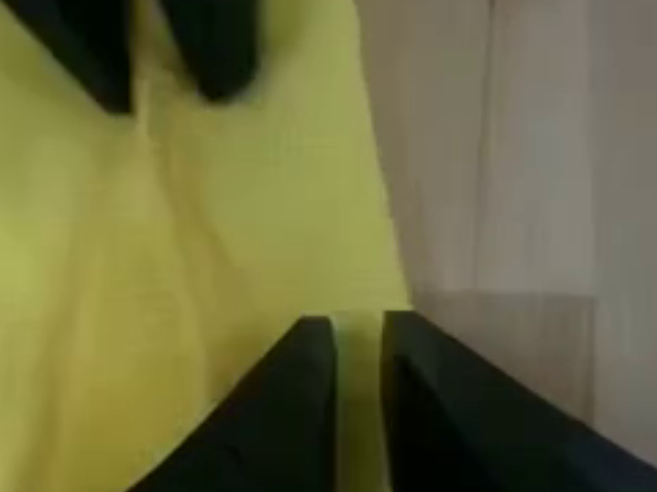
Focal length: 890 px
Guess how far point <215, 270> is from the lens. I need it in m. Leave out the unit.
0.134

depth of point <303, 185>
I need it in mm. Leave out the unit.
135

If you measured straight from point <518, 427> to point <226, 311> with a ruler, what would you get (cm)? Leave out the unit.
6.5

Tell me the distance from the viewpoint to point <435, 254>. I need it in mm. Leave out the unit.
130

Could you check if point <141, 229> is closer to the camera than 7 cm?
No.

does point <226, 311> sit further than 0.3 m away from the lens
No.

